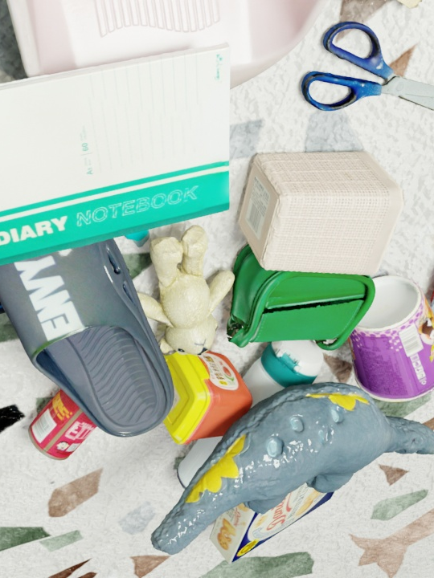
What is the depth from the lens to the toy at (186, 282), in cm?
68.0
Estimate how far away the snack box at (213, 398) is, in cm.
75.9
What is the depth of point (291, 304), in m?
0.693
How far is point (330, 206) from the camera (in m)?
0.607
